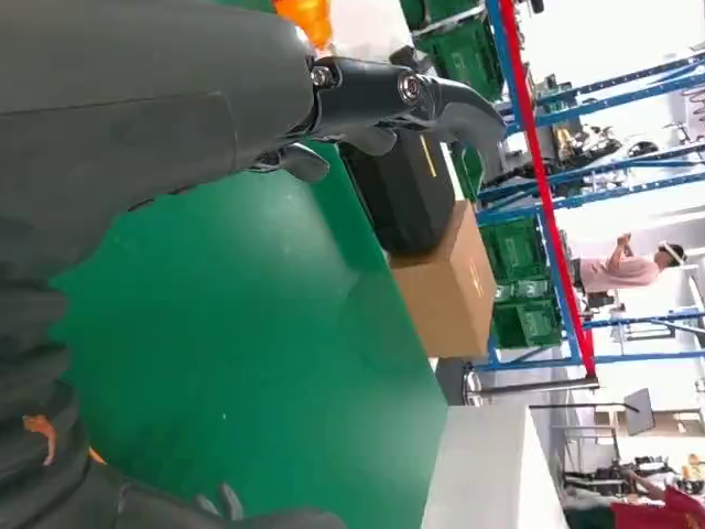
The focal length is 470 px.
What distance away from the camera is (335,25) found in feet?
2.562

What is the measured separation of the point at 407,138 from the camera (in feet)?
2.301

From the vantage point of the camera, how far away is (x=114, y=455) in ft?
1.157

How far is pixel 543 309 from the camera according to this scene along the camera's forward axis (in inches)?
107.03

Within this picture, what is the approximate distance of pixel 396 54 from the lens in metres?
0.951
